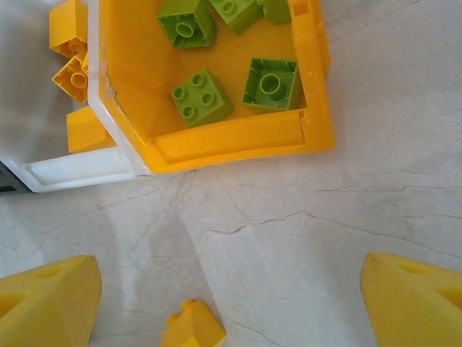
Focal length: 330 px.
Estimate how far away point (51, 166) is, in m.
0.25
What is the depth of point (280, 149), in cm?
18.3
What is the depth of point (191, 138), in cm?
19.7
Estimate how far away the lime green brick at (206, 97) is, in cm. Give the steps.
True size ≈ 3.2 cm
Edge pixels: (180, 113), (221, 89)
Size in pixels = sqrt((221 - 180)^2 + (113 - 89)^2) = 48 px
Distance = focal length * true size / size in pixels = 330 * 3.2 / 48 = 22.0 cm
